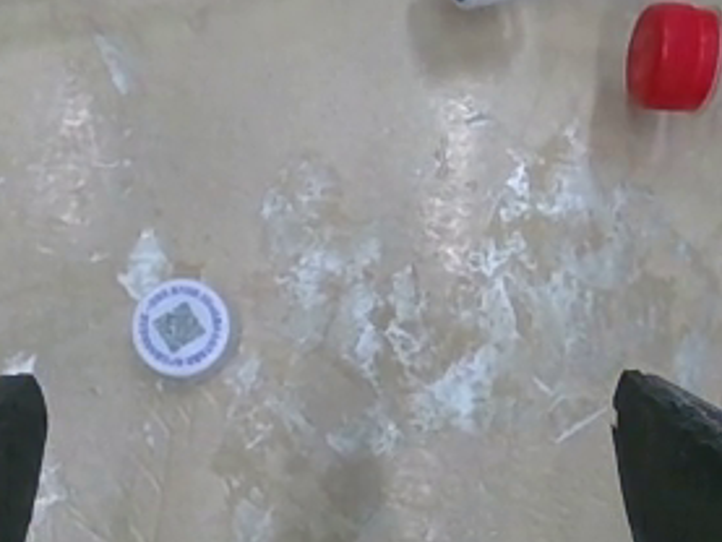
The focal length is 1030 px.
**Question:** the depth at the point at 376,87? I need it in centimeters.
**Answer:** ~33.3 cm.

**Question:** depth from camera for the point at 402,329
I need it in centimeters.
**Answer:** ~31.5 cm.

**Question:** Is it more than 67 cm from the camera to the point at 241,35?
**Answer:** No.

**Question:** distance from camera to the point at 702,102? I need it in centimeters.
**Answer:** ~30.4 cm.

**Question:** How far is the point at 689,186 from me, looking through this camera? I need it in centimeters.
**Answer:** ~33.4 cm.

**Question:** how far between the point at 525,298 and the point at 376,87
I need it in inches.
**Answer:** ~3.3 in.

